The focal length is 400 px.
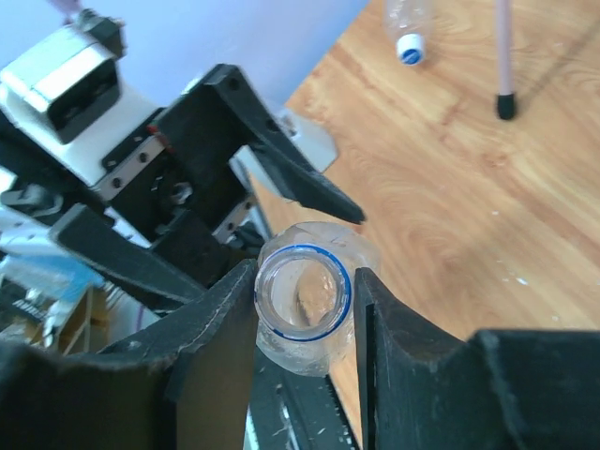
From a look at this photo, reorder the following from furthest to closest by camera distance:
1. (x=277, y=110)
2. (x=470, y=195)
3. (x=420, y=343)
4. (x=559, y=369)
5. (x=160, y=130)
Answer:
(x=277, y=110)
(x=470, y=195)
(x=160, y=130)
(x=420, y=343)
(x=559, y=369)

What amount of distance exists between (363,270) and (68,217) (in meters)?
0.15

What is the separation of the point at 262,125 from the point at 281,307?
0.14m

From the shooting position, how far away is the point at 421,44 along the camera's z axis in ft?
1.56

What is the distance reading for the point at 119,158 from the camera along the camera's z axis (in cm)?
22.2

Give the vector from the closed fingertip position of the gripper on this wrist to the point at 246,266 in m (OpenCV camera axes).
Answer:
(-0.021, -0.003, -0.008)

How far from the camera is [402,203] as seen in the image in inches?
17.56

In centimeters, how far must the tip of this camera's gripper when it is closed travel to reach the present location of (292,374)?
35.2

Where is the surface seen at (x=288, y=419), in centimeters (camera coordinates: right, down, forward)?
(-1.2, 21.5, 44.5)

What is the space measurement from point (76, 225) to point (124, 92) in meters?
0.08

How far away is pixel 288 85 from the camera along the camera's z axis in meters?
0.73

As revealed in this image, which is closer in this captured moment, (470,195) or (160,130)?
(160,130)

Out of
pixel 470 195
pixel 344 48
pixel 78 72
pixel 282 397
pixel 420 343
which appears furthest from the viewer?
pixel 344 48

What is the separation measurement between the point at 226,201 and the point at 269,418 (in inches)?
11.97

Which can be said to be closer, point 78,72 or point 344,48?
point 78,72

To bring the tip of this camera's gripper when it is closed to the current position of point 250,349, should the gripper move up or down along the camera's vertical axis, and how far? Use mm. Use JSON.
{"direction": "down", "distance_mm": 20}

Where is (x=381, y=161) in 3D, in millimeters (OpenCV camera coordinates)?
(102, -79, 496)

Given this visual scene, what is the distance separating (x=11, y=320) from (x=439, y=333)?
399.0 cm

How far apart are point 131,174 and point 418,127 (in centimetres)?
35.1

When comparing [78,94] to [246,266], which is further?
[78,94]

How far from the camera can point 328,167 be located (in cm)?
56.6

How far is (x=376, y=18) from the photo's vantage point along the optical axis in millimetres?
620

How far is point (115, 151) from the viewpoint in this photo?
0.22 metres

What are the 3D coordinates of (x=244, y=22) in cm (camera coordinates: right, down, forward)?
(-8.8, -32.5, 64.6)

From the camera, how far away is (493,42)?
437mm

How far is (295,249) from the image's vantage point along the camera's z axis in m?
0.14

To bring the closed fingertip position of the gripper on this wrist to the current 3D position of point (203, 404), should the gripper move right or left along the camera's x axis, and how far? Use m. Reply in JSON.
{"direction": "left", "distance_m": 0.022}
